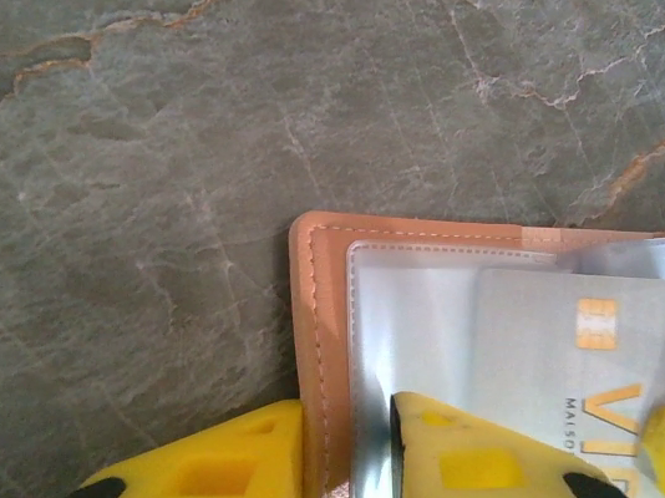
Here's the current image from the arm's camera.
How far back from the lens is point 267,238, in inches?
3.7 in.
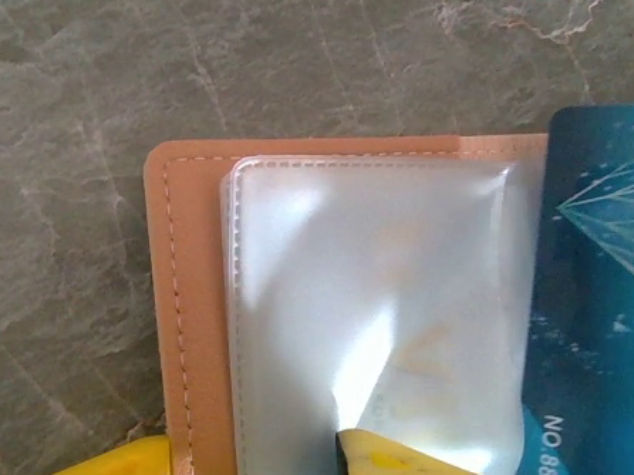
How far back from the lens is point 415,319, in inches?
3.9 in.
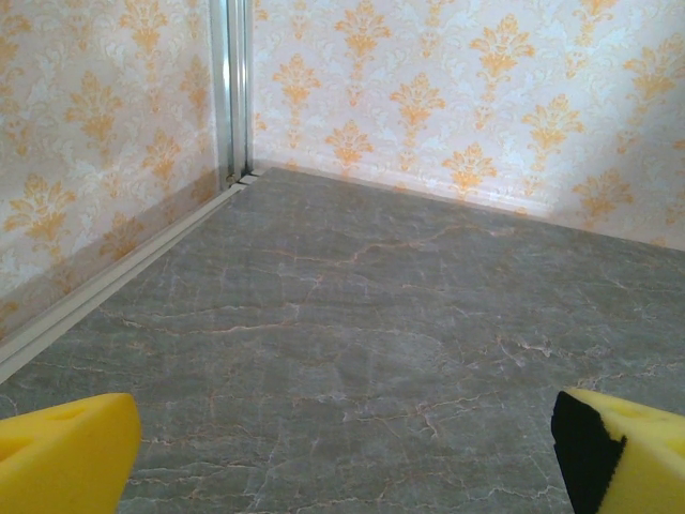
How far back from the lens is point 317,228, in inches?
15.8 in.
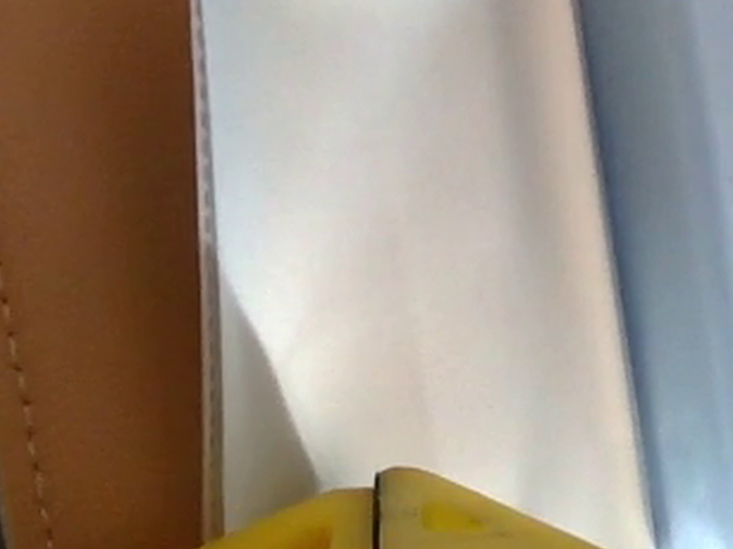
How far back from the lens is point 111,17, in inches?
3.4 in.
